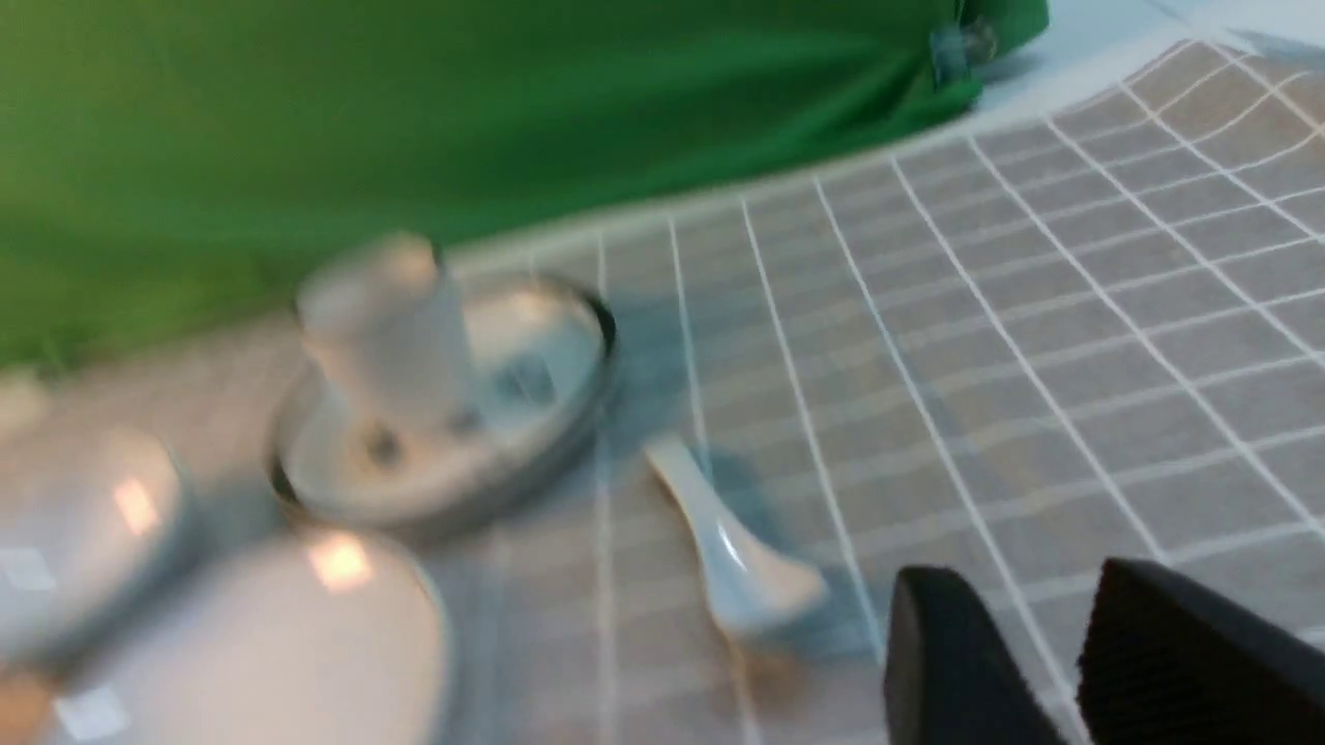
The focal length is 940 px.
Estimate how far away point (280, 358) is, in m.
0.618
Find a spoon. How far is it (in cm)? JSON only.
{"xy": [766, 588], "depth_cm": 34.0}
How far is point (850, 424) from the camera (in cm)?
41.2
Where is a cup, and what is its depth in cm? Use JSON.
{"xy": [384, 379], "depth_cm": 44.8}
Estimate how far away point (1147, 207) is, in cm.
48.5
